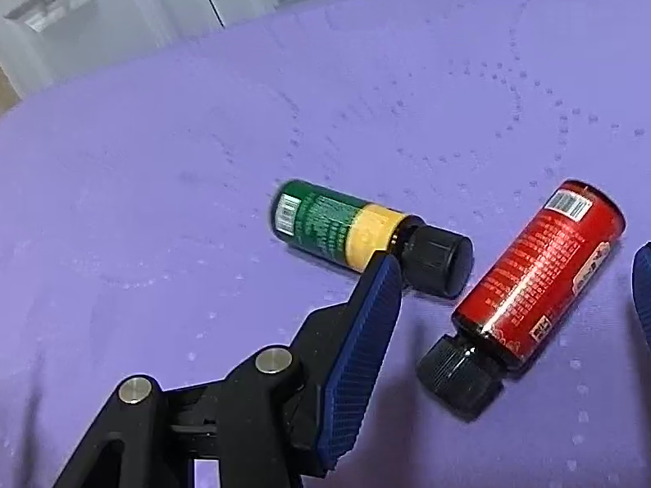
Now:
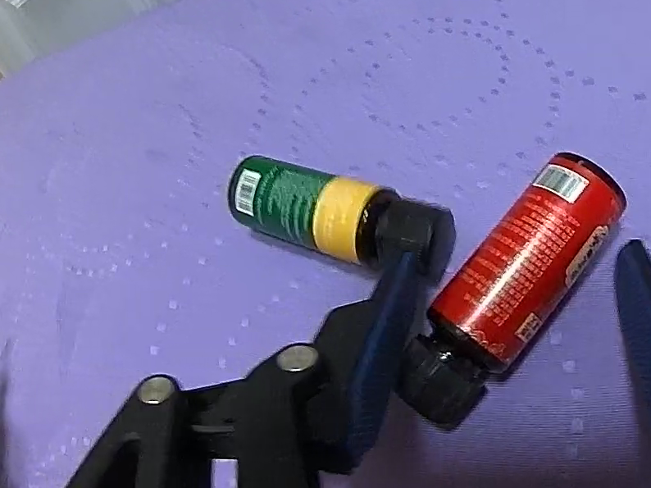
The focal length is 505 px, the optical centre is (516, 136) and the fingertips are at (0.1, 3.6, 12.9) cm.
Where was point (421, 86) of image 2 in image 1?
[443, 123]
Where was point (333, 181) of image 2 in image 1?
[365, 208]
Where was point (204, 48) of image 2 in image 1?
[234, 83]
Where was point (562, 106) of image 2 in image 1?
[570, 140]
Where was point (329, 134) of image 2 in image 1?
[358, 164]
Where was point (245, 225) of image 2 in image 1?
[284, 244]
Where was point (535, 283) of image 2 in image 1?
[546, 290]
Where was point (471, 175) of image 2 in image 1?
[489, 202]
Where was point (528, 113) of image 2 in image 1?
[539, 146]
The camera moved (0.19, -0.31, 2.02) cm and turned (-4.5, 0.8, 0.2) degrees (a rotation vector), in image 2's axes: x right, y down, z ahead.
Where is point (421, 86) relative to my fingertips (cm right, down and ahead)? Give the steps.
In image 1: (443, 123)
Lens distortion: small
Corrected for the turn = (443, 123) rotated by (4.5, -0.8, -0.2) degrees = (435, 83)
Parallax in x = 435 - 421 = 14 px
Pixels from centre = 435 - 516 = -81 px
Depth = (focal length * move right - pixels from centre * move ahead) / parallax = (505 * 0.19 - (-81) * 2.02) / 14 = (95.95 - (-163.62)) / 14 = 259.57 / 14 = 18.5 cm
Right of the camera = (x - centre x) * depth / focal length = (421 - 516) * 18.5 / 505 = -3.5 cm
Down from the camera = (y - centre y) * depth / focal length = (86 - 136) * 18.5 / 505 = -1.8 cm
From the fingertips = (right, down, depth) - fingertips = (-3.5, -1.8, 18.5) - (0.1, 3.6, 12.9) = (-3.6, -5.4, 5.6) cm
If I closed now, would that point be between the fingertips? no
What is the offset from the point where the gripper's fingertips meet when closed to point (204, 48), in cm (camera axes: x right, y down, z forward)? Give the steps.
In image 1: (234, 83)
Lens distortion: too large to triangulate
Estimated depth: about 23.3 cm
Right of the camera: about -16.9 cm
Down from the camera: about -4.8 cm
From the fingertips = (right, down, depth) - fingertips = (-16.9, -4.8, 23.3) - (0.1, 3.6, 12.9) = (-17.0, -8.4, 10.4) cm
If I closed now, would that point be between the fingertips? no
